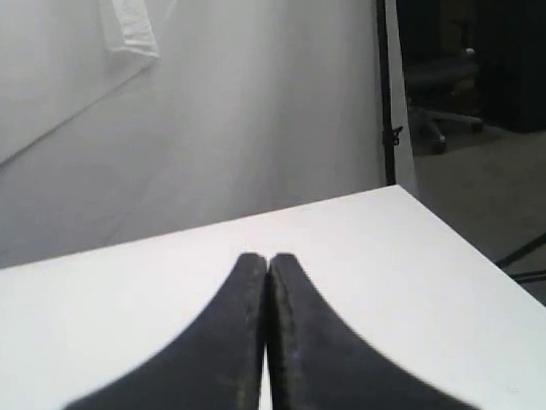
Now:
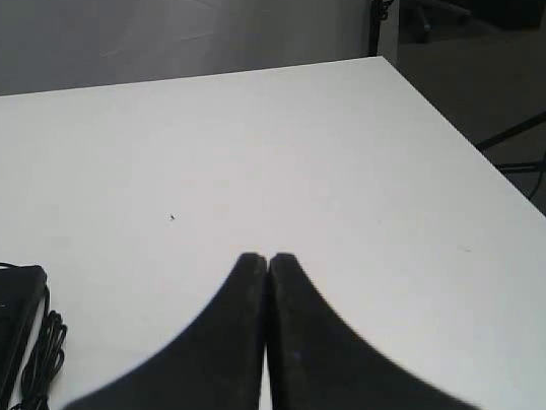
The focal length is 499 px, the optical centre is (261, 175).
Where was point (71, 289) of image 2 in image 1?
out of view
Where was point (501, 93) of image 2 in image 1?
[530, 196]
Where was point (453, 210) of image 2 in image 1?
[490, 349]
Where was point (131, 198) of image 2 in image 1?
hidden
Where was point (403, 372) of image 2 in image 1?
on the gripper
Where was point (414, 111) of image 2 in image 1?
[436, 241]
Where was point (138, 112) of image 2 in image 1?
[169, 266]
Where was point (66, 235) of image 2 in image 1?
hidden
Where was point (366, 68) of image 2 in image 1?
[383, 200]
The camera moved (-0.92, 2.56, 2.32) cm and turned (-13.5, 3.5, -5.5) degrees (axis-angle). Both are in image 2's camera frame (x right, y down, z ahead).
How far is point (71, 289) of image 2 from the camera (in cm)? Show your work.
Same point in image 1: out of view, so can't triangulate
Depth by eye: about 35.1 cm
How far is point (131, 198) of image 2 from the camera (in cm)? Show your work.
Same point in image 1: hidden, so can't triangulate
Depth by eye: about 43.0 cm
